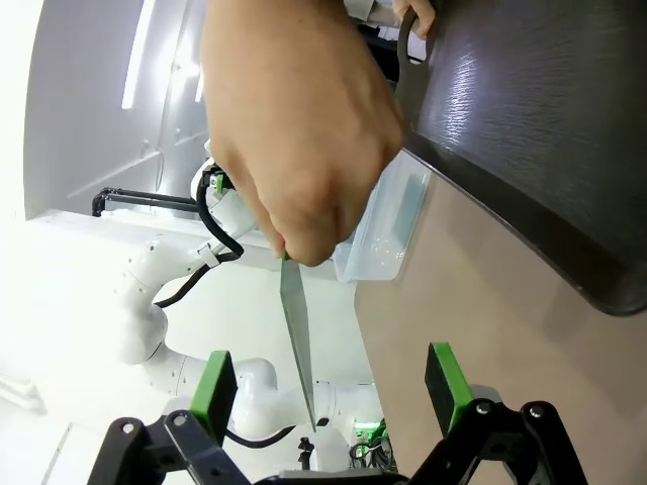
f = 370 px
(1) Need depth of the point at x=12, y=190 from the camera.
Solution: 157.7 cm
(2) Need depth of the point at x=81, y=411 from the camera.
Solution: 234.1 cm
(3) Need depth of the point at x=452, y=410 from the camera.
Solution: 11.2 cm
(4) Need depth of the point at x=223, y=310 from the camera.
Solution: 194.1 cm
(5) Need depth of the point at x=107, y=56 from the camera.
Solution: 212.7 cm
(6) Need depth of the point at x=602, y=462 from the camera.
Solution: 16.7 cm
